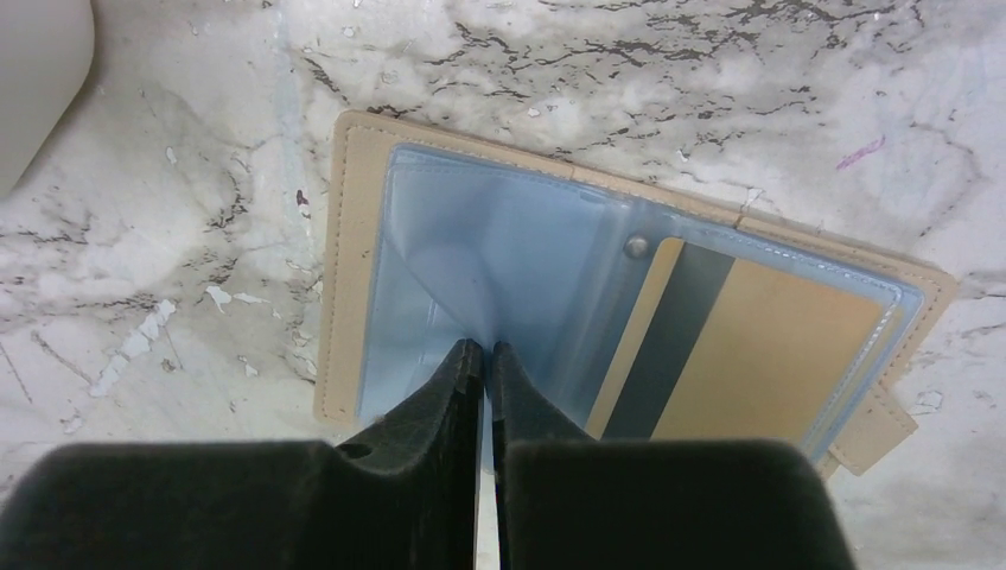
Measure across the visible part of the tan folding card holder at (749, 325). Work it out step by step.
True size ≈ 16.8 cm
Opposite edges: (325, 265), (929, 329)
Apparent size = √((929 − 325)² + (329 − 265)²) = 607 px
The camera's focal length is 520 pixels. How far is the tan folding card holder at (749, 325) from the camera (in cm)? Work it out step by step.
Distance from the camera = focal length × true size / apparent size = 520 × 16.8 / 607 = 14.4 cm
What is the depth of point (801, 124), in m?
0.12
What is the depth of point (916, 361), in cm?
14.0
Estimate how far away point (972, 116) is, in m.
0.12
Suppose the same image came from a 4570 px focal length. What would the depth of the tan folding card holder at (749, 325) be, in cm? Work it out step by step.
Distance from the camera = focal length × true size / apparent size = 4570 × 16.8 / 607 = 126.5 cm
